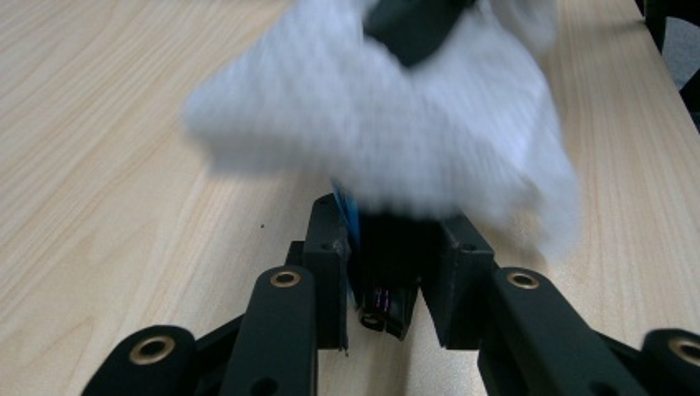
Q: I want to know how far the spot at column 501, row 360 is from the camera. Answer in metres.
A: Roughly 0.068 m from the viewpoint.
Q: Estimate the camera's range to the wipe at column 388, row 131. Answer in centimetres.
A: Maybe 7.4 cm.
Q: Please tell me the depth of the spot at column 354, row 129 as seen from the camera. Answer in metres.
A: I'd estimate 0.072 m.
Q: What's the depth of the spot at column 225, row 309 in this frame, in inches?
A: It's about 5.0 in away.
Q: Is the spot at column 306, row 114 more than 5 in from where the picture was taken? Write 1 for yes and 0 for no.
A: 0
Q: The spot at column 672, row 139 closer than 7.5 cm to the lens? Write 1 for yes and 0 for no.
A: 0
